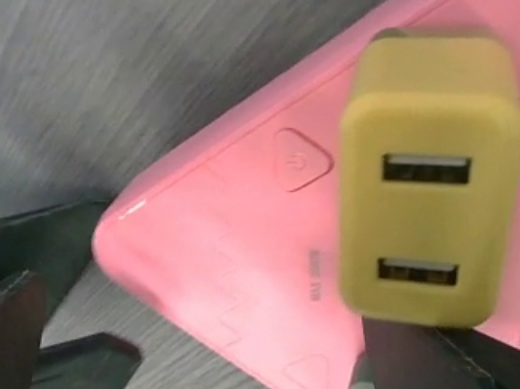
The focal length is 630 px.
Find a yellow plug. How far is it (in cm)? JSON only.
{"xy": [431, 120], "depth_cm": 9.3}
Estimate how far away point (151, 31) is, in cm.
19.5
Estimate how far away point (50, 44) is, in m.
0.218
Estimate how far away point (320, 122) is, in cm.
13.6
